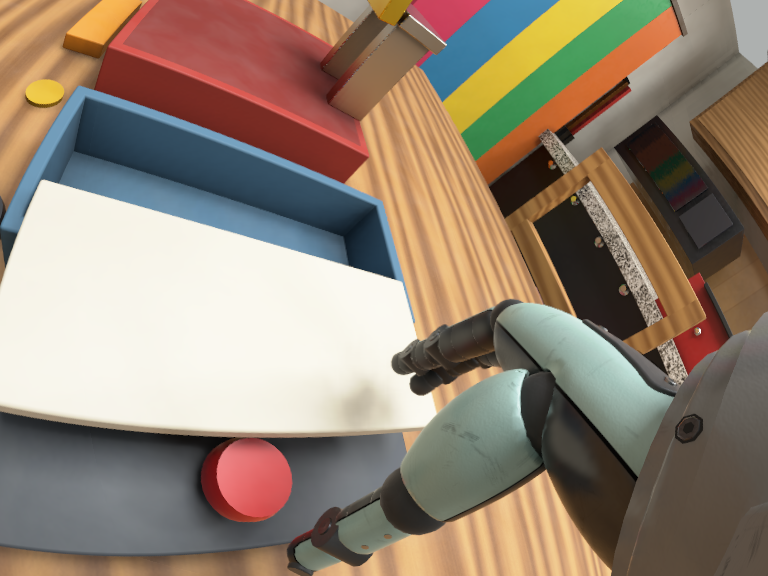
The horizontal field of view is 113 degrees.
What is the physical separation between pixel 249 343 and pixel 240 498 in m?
0.068

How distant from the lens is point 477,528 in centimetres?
29.1

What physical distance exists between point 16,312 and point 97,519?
3.67 inches

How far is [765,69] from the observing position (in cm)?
115.1

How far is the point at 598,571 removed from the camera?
37.6 centimetres

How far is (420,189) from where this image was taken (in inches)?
22.05

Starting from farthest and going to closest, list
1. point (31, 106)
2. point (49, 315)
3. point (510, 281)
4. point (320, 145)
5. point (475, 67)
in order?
point (475, 67)
point (510, 281)
point (320, 145)
point (31, 106)
point (49, 315)

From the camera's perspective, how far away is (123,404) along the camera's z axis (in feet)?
0.372

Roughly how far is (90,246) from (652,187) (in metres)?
1.962

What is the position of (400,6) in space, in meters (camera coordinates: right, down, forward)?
(0.014, -0.244, 0.277)

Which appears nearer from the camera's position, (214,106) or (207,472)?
(207,472)

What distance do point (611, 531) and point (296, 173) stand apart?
27.9 centimetres

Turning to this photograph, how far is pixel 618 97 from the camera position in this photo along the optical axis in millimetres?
1792

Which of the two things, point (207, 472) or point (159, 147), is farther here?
point (159, 147)

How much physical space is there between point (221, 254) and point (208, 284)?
0.020 metres

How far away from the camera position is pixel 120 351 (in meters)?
0.122

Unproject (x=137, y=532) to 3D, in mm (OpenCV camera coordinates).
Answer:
(-109, 108, 124)

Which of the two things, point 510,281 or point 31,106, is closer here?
point 31,106

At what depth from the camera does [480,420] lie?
0.073 metres

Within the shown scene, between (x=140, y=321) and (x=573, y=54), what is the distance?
63.47 inches

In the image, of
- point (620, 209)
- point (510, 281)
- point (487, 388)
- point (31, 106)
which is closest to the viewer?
point (487, 388)

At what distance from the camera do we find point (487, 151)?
1.588 meters

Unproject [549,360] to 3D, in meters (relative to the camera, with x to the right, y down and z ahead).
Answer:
(0.035, 0.015, 0.076)
